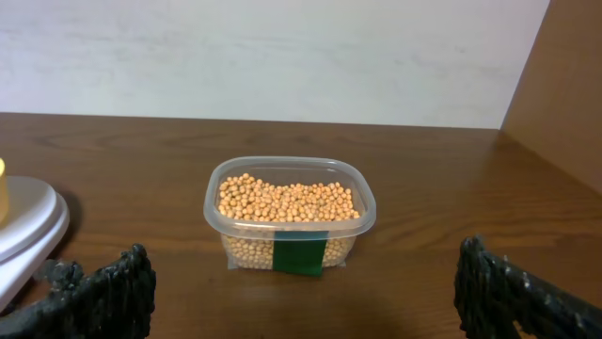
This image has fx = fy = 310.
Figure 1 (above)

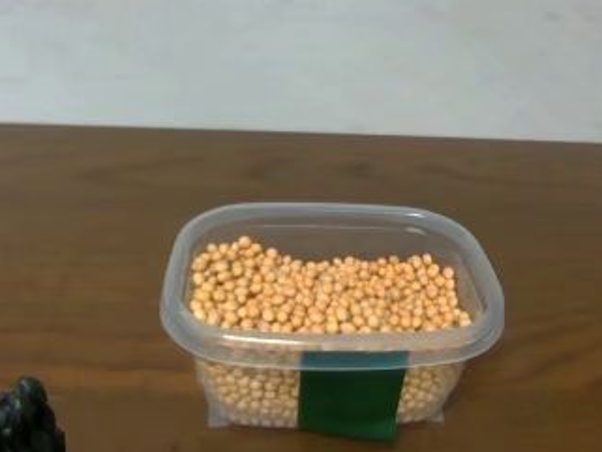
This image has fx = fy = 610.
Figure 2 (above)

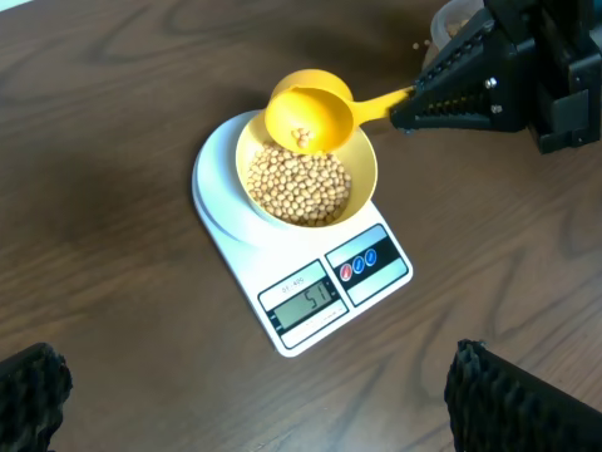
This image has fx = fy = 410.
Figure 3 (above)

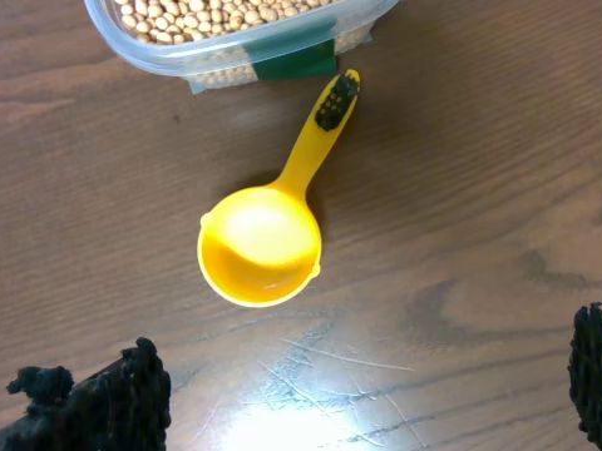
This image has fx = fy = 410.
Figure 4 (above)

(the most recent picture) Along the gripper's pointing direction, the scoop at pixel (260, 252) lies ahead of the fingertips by 0.129 meters.
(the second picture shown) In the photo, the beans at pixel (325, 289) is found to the left of the gripper.
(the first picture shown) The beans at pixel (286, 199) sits 0.206 meters from the gripper's fingertips.
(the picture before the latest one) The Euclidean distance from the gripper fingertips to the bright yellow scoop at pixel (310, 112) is 0.239 meters.
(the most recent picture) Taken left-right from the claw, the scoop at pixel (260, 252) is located 0.053 meters left.
